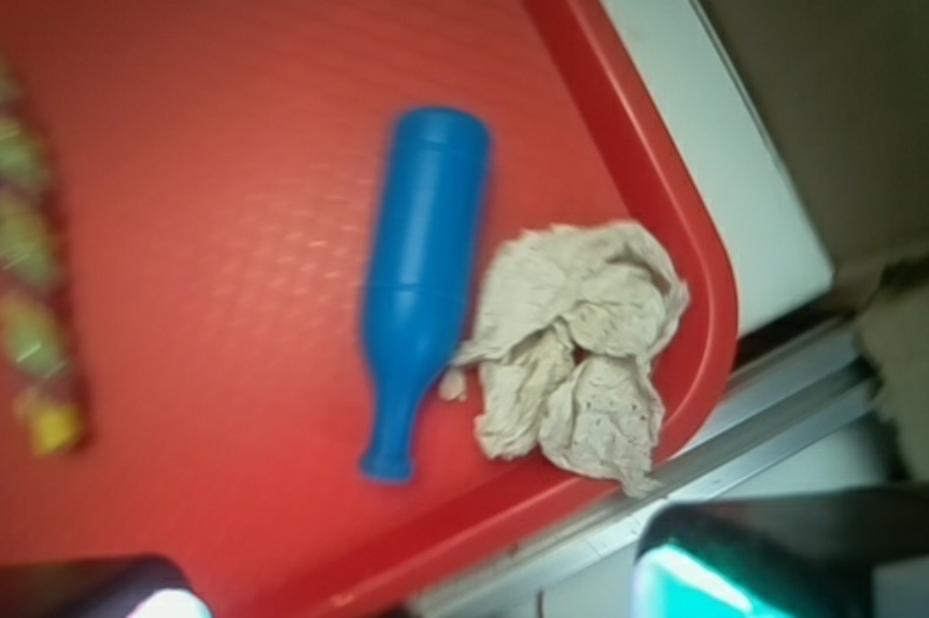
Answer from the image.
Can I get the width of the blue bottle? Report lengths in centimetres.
Looks like 3 centimetres.
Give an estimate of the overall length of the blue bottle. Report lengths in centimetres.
It's about 11 centimetres long.
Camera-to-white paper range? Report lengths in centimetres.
That's 17 centimetres.
